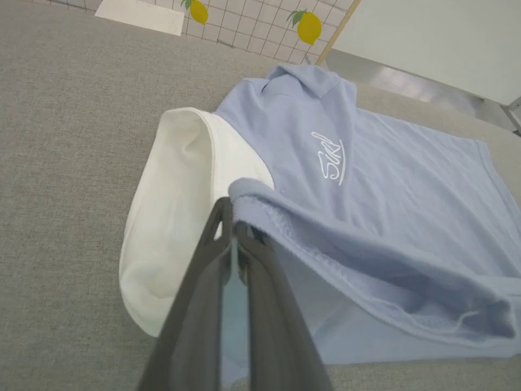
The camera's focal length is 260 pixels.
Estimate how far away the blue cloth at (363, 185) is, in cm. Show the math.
Actual size ≈ 34.2 cm
Opposite edges: (289, 65), (468, 357)
Size in pixels = √((468 - 289)² + (357 - 65)²) = 342 px
Distance from the camera = focal length × actual size / size in pixels = 260 × 34.2 / 342 = 26.0 cm
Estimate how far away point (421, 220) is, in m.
0.277
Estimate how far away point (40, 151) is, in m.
0.213
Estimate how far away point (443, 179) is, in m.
0.318
